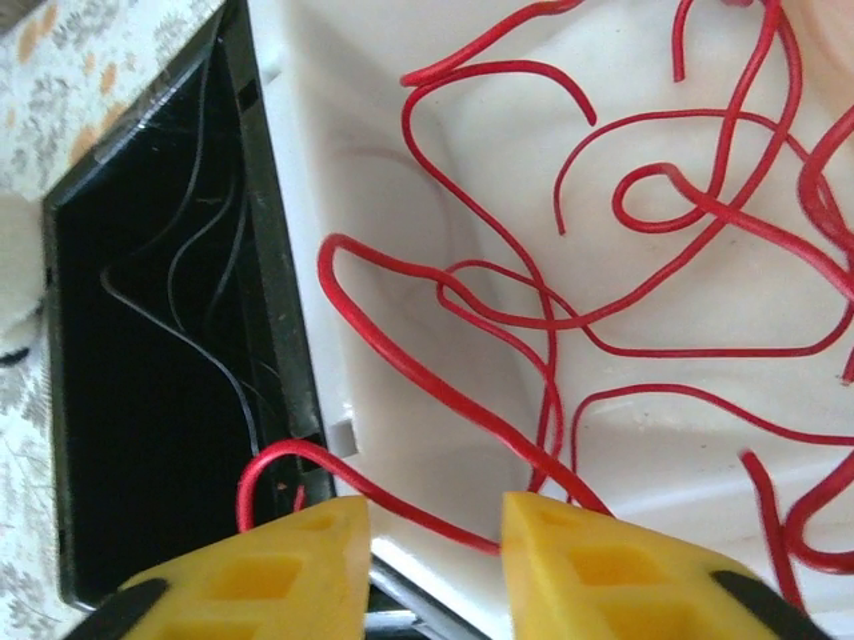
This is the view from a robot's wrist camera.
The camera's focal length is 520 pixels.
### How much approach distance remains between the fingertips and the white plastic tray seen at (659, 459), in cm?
4.1 cm

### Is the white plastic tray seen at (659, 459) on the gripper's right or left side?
right

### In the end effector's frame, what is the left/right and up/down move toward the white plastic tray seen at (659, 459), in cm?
6.1 cm to the right and 2.2 cm down

